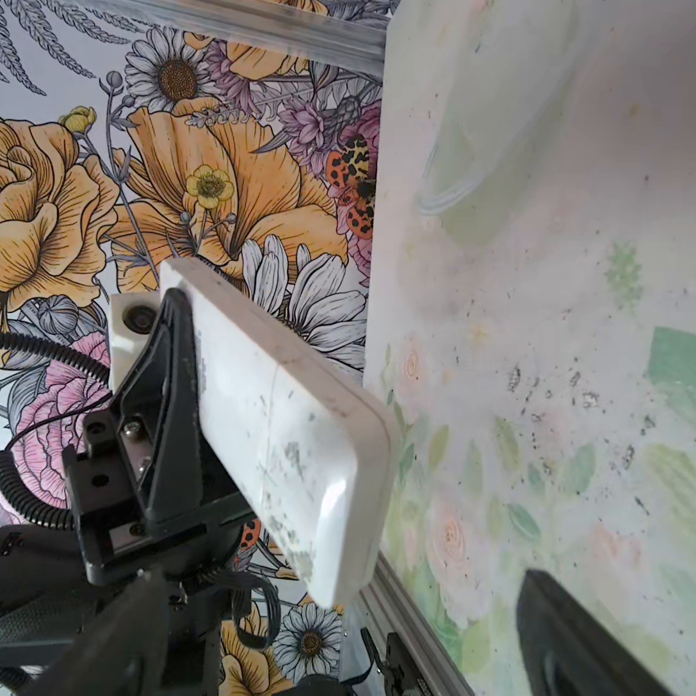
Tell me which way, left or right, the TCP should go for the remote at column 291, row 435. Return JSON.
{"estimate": "left"}
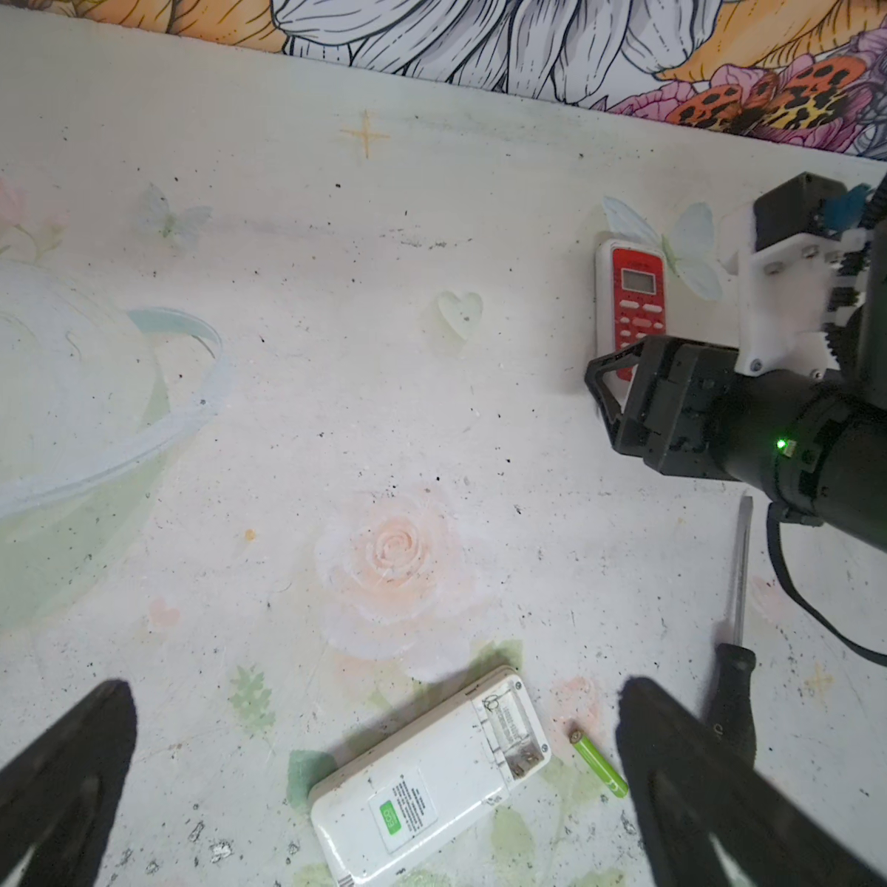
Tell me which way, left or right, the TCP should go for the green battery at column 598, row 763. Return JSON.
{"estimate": "right"}
